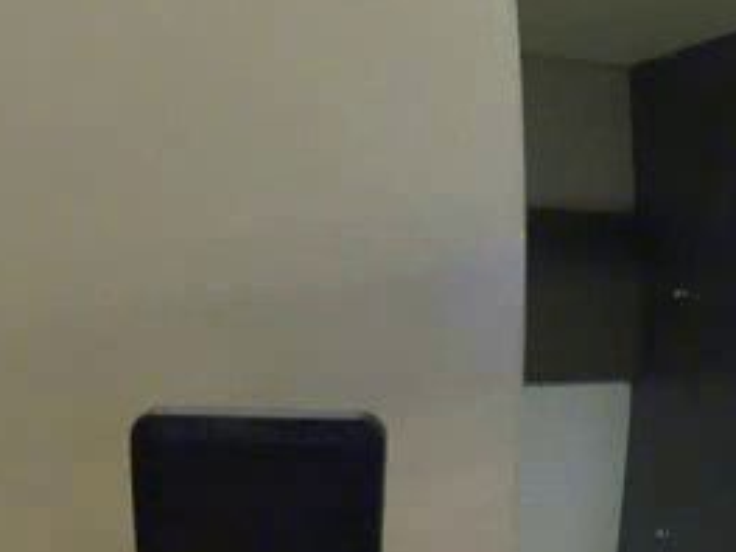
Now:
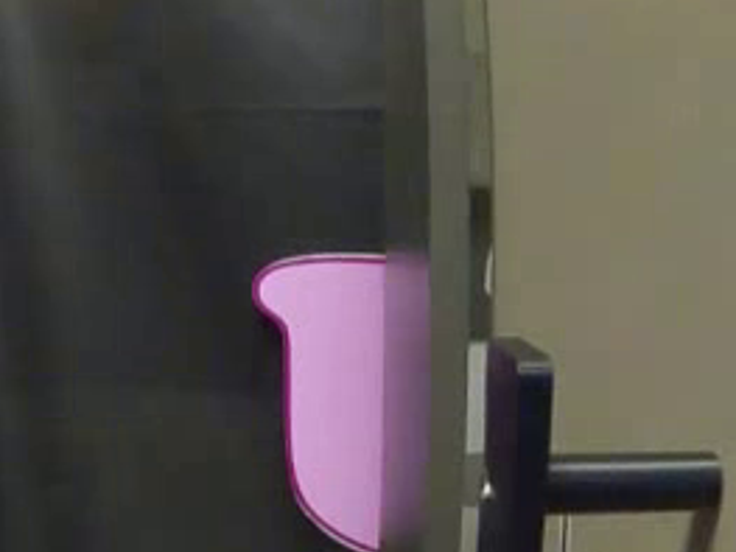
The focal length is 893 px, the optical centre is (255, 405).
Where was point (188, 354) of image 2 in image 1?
out of view
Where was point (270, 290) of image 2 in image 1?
out of view
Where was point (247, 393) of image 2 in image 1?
out of view
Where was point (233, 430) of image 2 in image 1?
out of view
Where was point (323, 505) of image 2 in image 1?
out of view
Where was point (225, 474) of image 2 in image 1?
out of view
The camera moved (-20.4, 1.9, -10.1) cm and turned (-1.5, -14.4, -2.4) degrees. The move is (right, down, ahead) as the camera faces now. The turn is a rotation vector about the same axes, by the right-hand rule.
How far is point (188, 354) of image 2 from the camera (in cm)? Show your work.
In image 1: out of view, so can't triangulate
Depth ≈ 66.6 cm
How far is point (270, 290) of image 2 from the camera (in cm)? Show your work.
In image 1: out of view, so can't triangulate
Depth ≈ 65.6 cm
